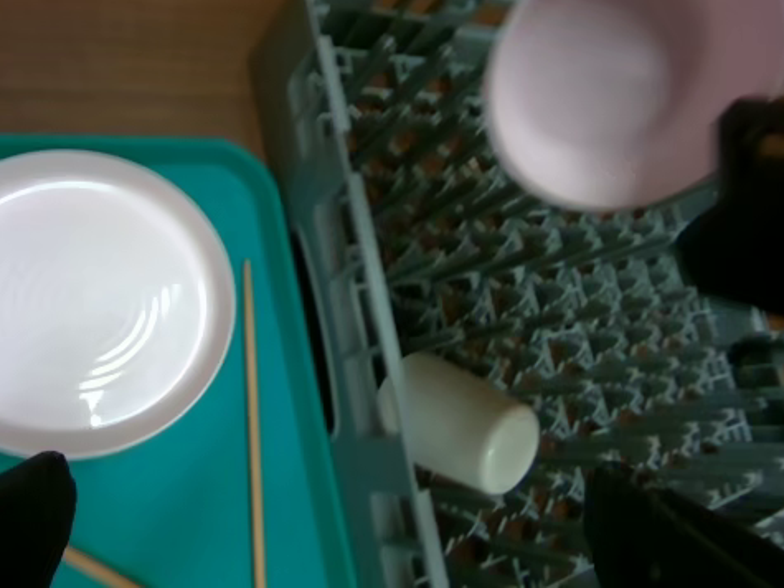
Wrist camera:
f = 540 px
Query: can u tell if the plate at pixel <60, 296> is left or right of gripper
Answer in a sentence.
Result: The plate at pixel <60, 296> lies to the gripper's left.
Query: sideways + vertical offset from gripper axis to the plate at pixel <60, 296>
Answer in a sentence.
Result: To center the plate at pixel <60, 296> on the tool axis, the gripper moves 16.7 centimetres to the left and 7.5 centimetres down.
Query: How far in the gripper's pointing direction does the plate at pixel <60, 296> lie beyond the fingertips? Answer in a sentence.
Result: Along the gripper's pointing direction, the plate at pixel <60, 296> lies ahead of the fingertips by 22.3 centimetres.
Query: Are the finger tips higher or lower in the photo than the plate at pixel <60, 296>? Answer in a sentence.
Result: The finger tips are lower in the photo.
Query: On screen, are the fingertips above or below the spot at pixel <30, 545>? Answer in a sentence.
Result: The fingertips appear above the spot at pixel <30, 545> in the picture.
